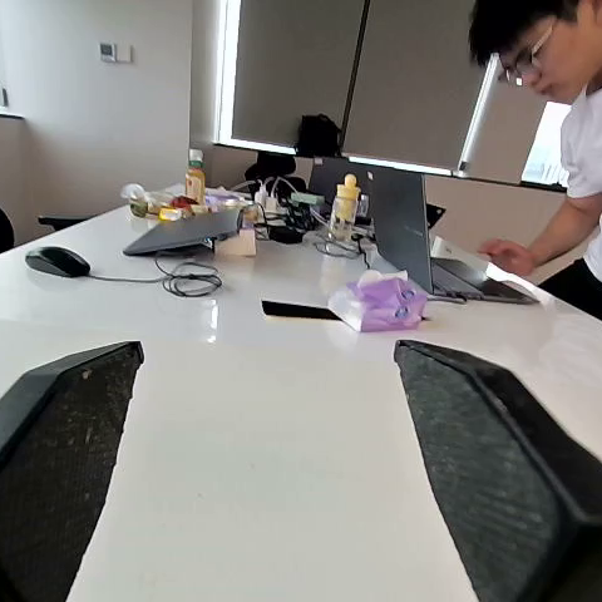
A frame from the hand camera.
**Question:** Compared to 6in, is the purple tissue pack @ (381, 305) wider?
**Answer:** No.

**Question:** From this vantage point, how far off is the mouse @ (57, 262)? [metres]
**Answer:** 0.63m from the camera.

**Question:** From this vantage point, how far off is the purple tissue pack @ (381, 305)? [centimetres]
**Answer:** The camera is 57cm from the purple tissue pack @ (381, 305).

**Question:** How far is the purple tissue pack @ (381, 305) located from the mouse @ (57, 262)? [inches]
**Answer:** Somewhere around 21in.

